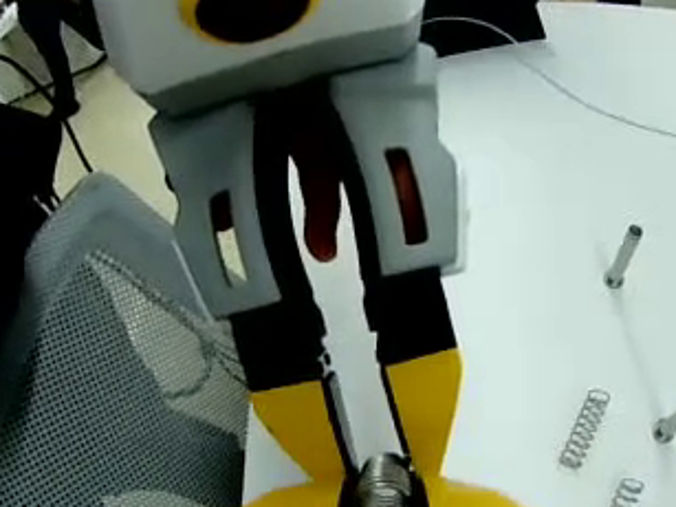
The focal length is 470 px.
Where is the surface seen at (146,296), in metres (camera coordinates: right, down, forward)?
(-0.135, 0.029, 0.304)

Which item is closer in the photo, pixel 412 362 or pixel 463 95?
pixel 412 362

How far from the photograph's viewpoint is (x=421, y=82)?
0.12 m

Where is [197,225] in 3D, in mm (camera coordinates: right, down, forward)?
(-39, -8, 125)

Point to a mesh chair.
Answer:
(115, 422)

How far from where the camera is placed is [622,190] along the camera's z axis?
36.2 cm

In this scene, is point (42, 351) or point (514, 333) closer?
point (42, 351)

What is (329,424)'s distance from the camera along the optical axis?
0.12 metres

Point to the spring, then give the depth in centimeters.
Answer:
(377, 497), 11.0 centimeters

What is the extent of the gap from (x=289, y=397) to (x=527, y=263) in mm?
269

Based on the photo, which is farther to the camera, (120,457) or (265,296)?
(120,457)

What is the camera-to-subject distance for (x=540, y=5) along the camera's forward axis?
25.03 inches

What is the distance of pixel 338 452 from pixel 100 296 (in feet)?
0.71

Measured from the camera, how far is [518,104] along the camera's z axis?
0.47 m

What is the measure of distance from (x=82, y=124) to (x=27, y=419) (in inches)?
104.78

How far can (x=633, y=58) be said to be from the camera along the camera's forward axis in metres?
0.50

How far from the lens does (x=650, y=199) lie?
34.9 cm

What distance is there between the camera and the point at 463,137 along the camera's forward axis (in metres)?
0.44

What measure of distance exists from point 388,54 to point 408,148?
0.085 feet
